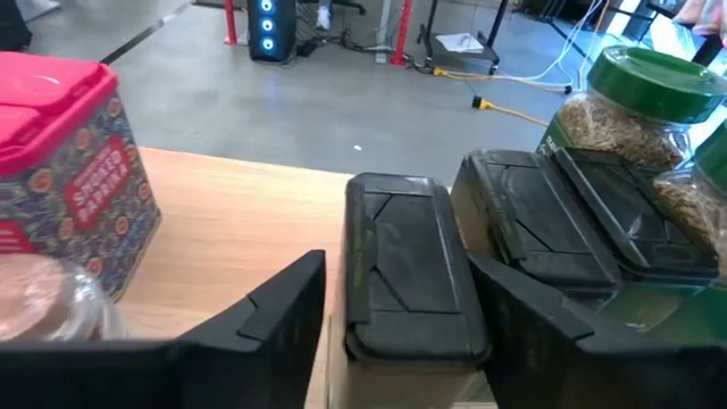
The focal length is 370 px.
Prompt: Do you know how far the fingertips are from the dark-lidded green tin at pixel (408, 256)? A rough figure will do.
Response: 2 centimetres

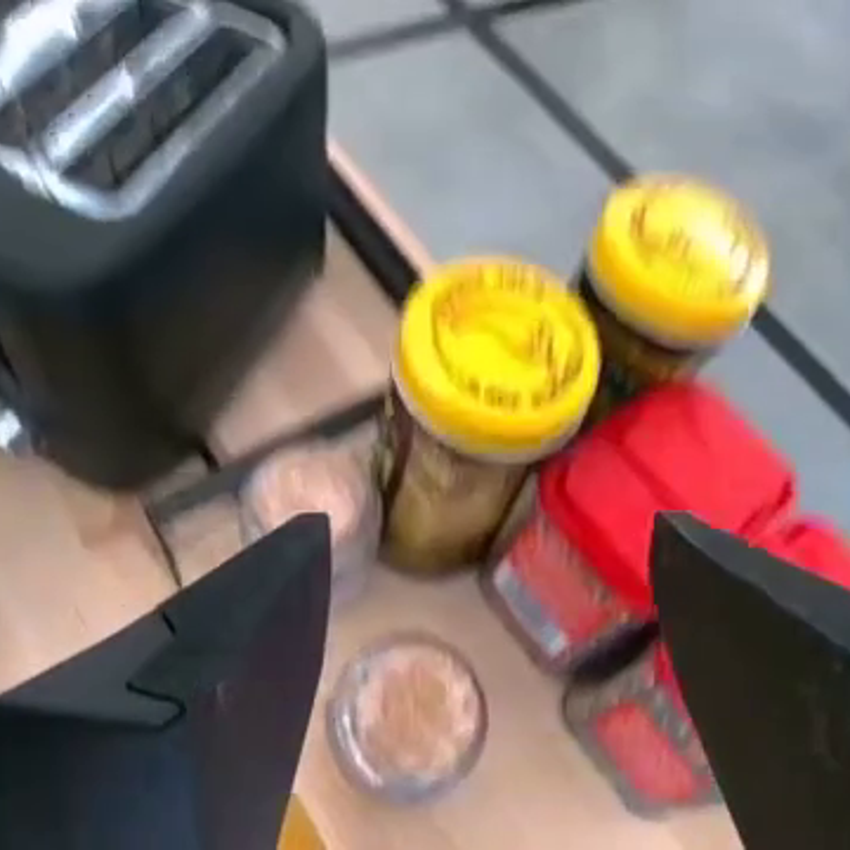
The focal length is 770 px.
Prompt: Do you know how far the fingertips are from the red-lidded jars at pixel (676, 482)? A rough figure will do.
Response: 11 centimetres

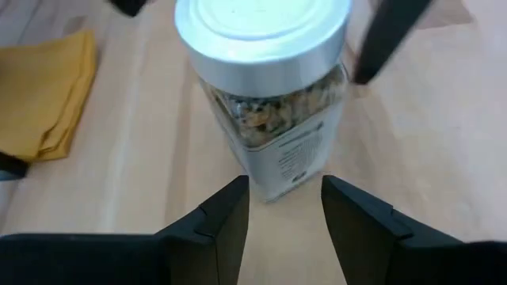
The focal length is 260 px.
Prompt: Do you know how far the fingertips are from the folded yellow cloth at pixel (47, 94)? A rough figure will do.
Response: 20 centimetres

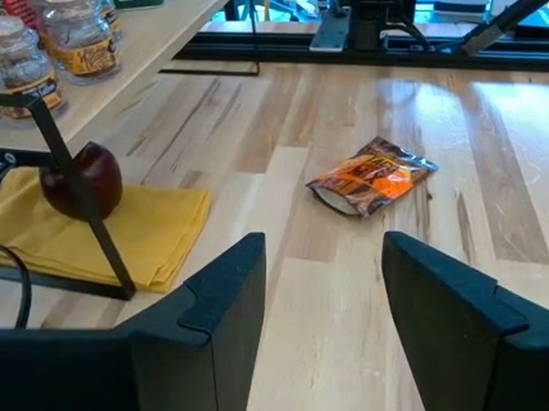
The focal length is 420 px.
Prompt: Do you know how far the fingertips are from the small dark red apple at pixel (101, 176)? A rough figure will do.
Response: 31 centimetres

